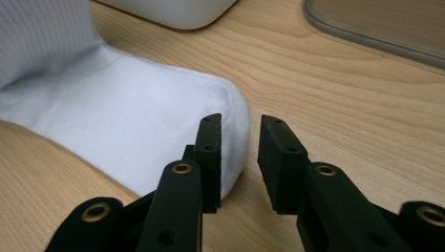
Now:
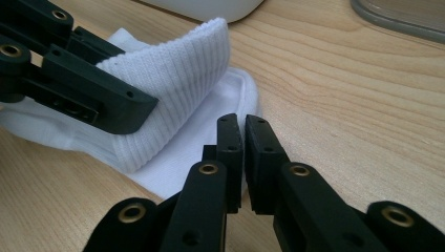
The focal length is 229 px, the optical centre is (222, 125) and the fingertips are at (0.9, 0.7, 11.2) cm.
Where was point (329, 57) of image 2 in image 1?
[281, 59]
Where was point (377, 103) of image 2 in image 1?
[319, 99]
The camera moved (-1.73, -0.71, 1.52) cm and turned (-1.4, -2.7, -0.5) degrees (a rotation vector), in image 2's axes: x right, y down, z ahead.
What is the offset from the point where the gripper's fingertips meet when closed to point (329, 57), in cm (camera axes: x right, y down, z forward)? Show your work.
Match in image 1: (281, 59)
Lens distortion: small
Corrected for the turn = (281, 59) rotated by (1.4, 2.7, 0.5) degrees = (294, 53)
Disparity in x = 294 - 329 = -35 px
Pixels from centre = 294 - 222 = 72 px
Depth = (focal length * move right - pixels from centre * move ahead) / disparity = (229 * (-1.73) - 72 * 1.52) / (-35) = (-396.17 - 109.44) / (-35) = -505.61 / (-35) = 14.4 cm
Right of the camera = (x - centre x) * depth / focal length = (329 - 222) * 14.4 / 229 = 6.7 cm
Down from the camera = (y - centre y) * depth / focal length = (57 - 125) * 14.4 / 229 = -4.3 cm
Offset = (right, down, depth) - fingertips = (6.7, -4.3, 14.4) - (0.9, 0.7, 11.2) = (5.8, -5.0, 3.2) cm
Between the fingers? no
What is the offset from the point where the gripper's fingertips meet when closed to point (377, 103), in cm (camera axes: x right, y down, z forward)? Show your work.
Match in image 1: (319, 99)
Lens distortion: small
Corrected for the turn = (319, 99) rotated by (1.4, 2.7, 0.5) degrees = (333, 94)
Disparity in x = 333 - 377 = -44 px
Pixels from centre = 333 - 222 = 111 px
Depth = (focal length * move right - pixels from centre * move ahead) / disparity = (229 * (-1.73) - 111 * 1.52) / (-44) = (-396.17 - 168.72) / (-44) = -564.89 / (-44) = 12.8 cm
Right of the camera: about 8.8 cm
Down from the camera: about -1.3 cm
Offset = (right, down, depth) - fingertips = (8.8, -1.3, 12.8) - (0.9, 0.7, 11.2) = (7.9, -2.0, 1.6) cm
Between the fingers? no
